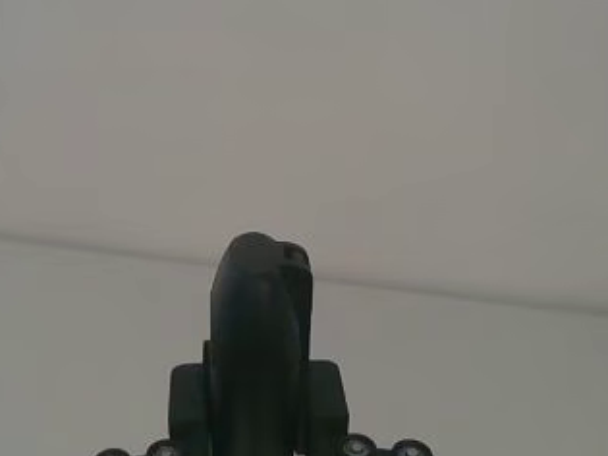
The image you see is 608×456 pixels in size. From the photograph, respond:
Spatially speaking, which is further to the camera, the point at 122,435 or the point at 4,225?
the point at 4,225

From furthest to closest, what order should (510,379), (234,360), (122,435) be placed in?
(510,379) → (122,435) → (234,360)

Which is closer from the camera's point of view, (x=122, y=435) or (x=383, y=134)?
(x=122, y=435)

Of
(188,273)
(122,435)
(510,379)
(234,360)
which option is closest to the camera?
(234,360)

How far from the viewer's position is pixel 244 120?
545 mm

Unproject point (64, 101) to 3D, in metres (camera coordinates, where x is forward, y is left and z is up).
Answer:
(0.555, 0.179, 0.095)

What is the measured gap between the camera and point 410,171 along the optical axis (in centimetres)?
54.5

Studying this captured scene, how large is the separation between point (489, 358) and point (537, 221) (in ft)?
0.375

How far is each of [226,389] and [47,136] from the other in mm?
466

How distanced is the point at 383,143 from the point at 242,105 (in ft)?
0.336

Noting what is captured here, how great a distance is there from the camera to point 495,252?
1.854ft

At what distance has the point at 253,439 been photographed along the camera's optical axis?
6.18 inches

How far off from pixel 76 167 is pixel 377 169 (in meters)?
0.231

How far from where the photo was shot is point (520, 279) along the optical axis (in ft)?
1.874

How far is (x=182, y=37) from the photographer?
0.523 meters

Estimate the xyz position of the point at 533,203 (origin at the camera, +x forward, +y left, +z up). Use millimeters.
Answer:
(545, -158, 16)

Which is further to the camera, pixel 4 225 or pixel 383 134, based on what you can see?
pixel 4 225

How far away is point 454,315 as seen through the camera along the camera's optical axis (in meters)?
0.529

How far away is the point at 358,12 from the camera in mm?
501

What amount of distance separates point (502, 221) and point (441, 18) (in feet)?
0.494

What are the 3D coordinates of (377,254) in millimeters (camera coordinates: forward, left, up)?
(578, -54, -20)

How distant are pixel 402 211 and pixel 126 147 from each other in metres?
0.211

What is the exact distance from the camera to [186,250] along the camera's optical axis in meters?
0.598
